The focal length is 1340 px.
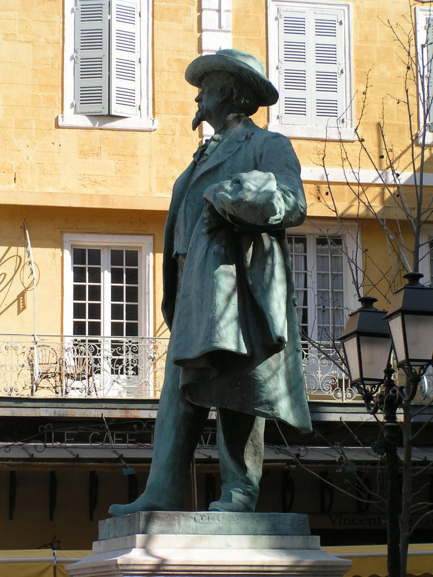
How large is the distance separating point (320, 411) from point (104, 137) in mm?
5011

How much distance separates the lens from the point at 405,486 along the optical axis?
1177 cm

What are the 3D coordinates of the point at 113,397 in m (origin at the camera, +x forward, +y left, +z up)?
(18.59, 1.43, -1.51)

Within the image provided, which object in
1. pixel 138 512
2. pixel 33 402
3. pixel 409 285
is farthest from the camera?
pixel 33 402

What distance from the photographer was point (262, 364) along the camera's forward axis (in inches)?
191

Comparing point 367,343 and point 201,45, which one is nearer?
point 367,343

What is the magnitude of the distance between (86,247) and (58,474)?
10.9ft

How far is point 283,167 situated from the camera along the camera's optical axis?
5.06 meters

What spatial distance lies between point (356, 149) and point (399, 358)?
1198cm

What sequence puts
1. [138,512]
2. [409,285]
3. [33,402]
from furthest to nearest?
[33,402] → [409,285] → [138,512]

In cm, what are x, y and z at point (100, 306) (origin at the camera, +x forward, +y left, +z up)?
(1914, 166, -26)

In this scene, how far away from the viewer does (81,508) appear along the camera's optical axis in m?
18.2

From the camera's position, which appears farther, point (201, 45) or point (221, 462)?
point (201, 45)

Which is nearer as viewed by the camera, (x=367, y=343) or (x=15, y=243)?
(x=367, y=343)

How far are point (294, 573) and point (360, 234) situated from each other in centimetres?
1579

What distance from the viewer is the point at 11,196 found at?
18828 mm

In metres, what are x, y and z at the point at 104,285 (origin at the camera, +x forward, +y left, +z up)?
(19.14, 1.60, 0.05)

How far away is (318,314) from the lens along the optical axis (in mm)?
19531

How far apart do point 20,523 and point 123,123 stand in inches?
231

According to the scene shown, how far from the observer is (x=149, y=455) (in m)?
17.3

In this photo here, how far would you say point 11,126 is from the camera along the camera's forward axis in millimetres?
19125

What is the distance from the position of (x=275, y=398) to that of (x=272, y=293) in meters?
0.38

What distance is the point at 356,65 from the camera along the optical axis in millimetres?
20328
